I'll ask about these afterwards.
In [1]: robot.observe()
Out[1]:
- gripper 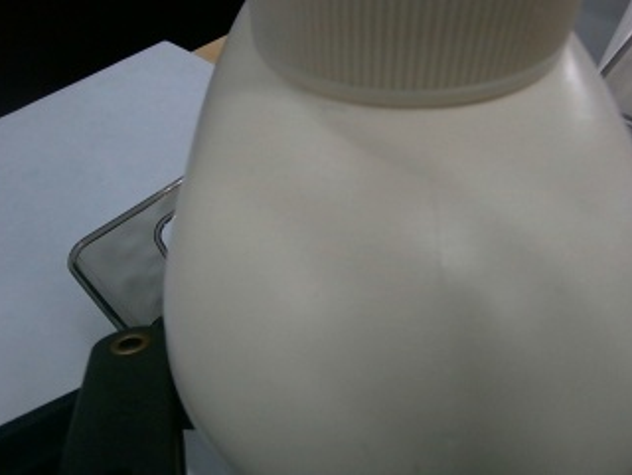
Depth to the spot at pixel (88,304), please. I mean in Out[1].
about 9.8 inches
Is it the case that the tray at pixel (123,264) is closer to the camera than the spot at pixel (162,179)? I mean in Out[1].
yes
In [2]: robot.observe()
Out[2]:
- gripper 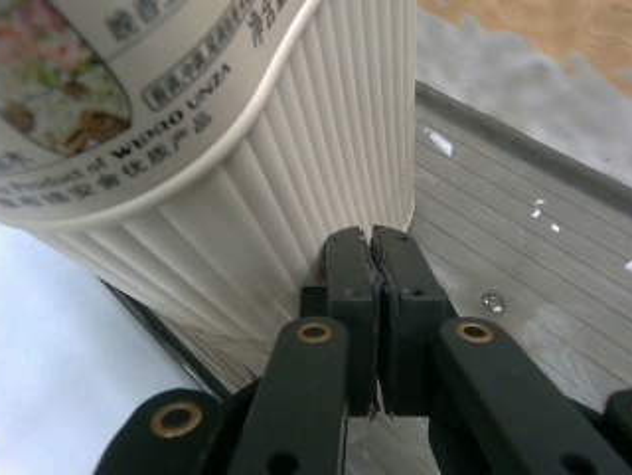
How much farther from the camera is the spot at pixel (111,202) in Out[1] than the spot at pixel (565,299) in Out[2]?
5.9 inches
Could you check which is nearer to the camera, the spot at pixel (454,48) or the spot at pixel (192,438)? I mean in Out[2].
the spot at pixel (192,438)
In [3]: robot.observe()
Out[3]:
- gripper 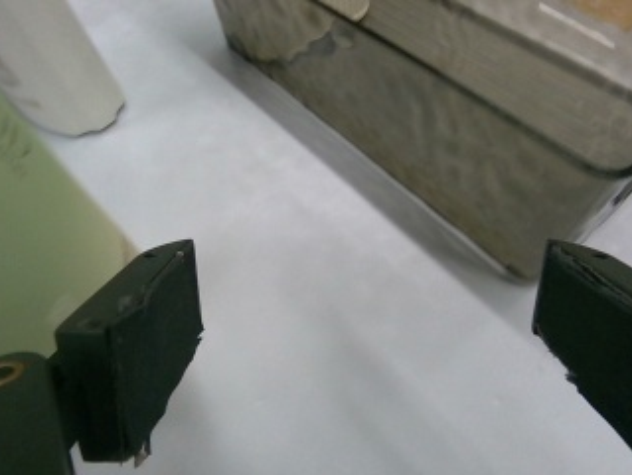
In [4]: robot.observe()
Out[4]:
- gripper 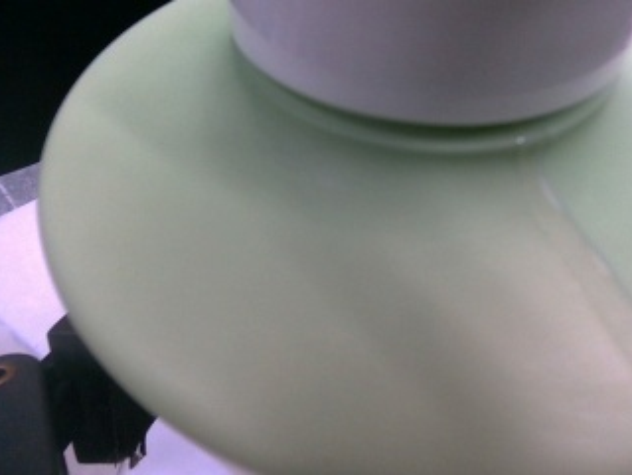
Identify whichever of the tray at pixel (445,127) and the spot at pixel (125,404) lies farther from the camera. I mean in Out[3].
the tray at pixel (445,127)
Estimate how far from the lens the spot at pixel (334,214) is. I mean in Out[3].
about 8.6 inches
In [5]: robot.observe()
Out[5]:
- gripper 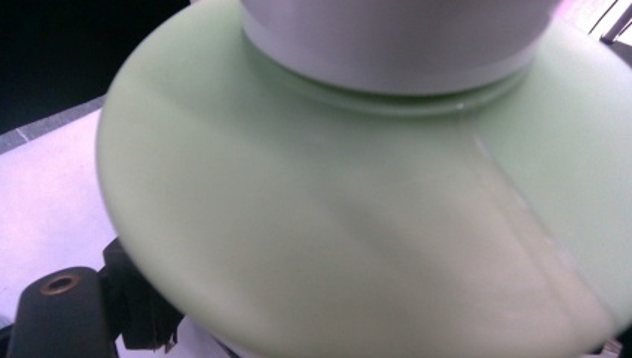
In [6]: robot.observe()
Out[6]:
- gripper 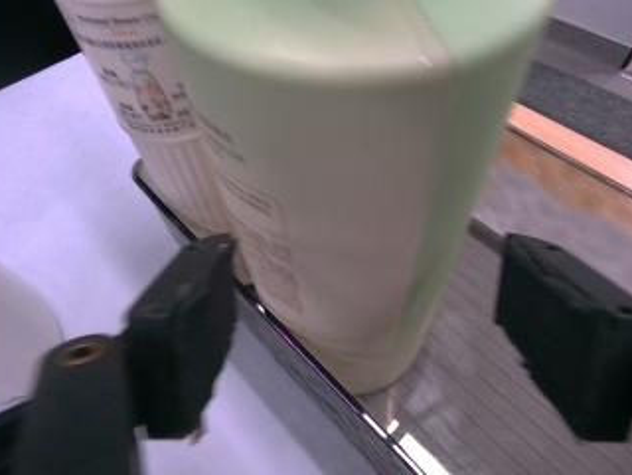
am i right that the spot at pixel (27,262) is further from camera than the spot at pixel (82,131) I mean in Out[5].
no
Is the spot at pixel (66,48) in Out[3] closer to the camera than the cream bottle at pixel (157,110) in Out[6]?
no
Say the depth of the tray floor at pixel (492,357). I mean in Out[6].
about 8.6 inches
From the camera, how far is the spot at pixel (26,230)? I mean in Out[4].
about 15.7 inches
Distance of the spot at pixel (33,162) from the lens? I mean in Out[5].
about 13.1 inches
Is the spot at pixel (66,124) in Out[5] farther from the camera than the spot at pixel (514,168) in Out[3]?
yes
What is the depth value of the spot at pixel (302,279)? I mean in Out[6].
about 4.6 inches
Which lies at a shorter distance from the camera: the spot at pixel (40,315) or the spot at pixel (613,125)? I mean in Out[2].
the spot at pixel (613,125)
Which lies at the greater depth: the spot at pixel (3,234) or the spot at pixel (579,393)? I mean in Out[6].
the spot at pixel (3,234)
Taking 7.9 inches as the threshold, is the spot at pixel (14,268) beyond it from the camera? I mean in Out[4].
yes
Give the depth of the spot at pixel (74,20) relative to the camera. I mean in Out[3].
about 9.2 inches
